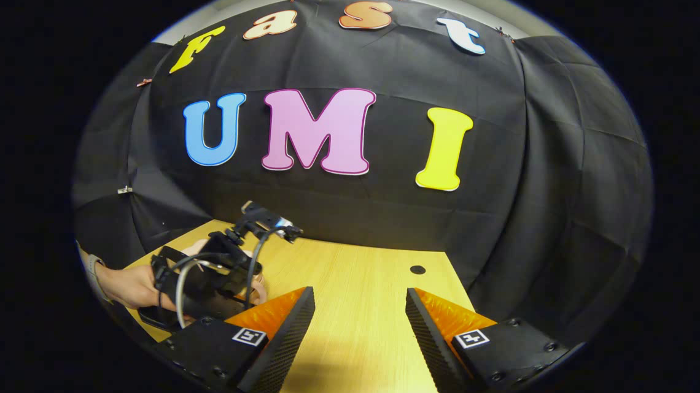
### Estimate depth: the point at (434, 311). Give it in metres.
0.095m

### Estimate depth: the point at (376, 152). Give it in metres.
0.576m

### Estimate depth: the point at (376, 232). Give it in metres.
0.682m

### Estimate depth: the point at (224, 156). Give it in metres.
0.602m

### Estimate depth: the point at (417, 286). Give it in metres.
0.507m

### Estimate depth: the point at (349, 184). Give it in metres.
0.620m

